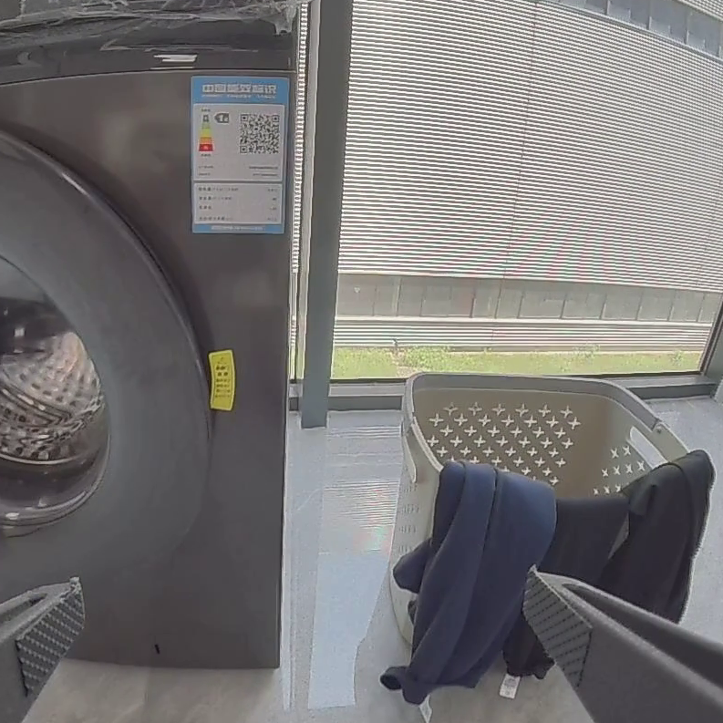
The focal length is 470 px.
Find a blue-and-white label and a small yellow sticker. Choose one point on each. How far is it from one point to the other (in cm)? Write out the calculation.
Blue-and-white label: pixel (236, 110), depth ≈ 29.7 cm
Small yellow sticker: pixel (218, 358), depth ≈ 37.3 cm
Difference in the image plane ≈ 16.9 cm
Depth difference = 37.3 − 29.7 = 7.6 cm
Total distance = √(difference in the image plane² + depth difference²) = √(16.9² + 7.6²) = 18.5 cm
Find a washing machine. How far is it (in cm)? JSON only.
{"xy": [5, 159], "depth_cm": 26.6}
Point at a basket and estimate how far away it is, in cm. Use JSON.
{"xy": [577, 436], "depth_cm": 70.2}
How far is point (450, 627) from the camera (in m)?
0.456
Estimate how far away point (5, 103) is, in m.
0.281
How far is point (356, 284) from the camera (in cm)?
119.4
